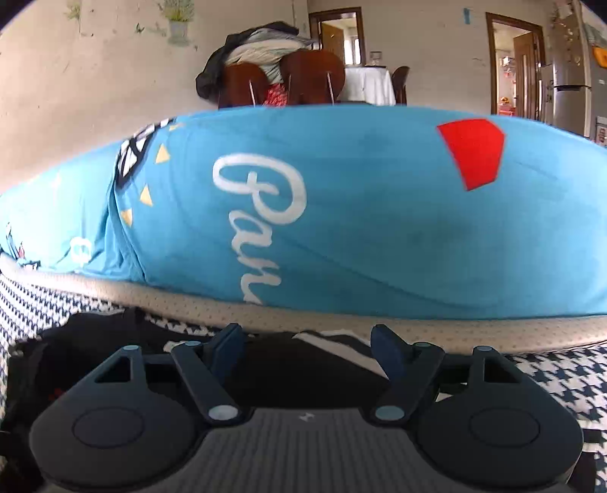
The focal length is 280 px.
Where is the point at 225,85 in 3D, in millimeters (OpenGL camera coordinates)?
(-459, 1017, -1343)

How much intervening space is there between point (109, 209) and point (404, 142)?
0.309 m

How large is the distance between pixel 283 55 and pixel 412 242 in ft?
4.866

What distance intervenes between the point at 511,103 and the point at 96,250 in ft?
15.984

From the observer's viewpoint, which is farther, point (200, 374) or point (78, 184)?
point (78, 184)

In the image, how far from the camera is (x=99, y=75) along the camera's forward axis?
0.823m

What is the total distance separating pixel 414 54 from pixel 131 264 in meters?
3.993

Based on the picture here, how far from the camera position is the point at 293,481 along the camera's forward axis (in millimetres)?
38

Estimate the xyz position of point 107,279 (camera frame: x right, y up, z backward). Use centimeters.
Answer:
(-25.4, -2.0, -29.7)

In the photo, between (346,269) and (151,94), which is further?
(151,94)

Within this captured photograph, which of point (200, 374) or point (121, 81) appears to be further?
point (121, 81)

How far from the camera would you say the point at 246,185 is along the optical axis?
226 mm

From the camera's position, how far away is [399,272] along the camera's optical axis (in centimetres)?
21.5

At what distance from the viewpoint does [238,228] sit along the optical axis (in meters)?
0.238

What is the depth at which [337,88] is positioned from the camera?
49.46 inches

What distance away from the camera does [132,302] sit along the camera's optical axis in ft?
0.874

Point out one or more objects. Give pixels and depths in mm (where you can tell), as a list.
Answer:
- bright blue printed cushion cover (341, 212): 213 mm
- fridge (573, 87)

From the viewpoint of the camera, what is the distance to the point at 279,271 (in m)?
0.240
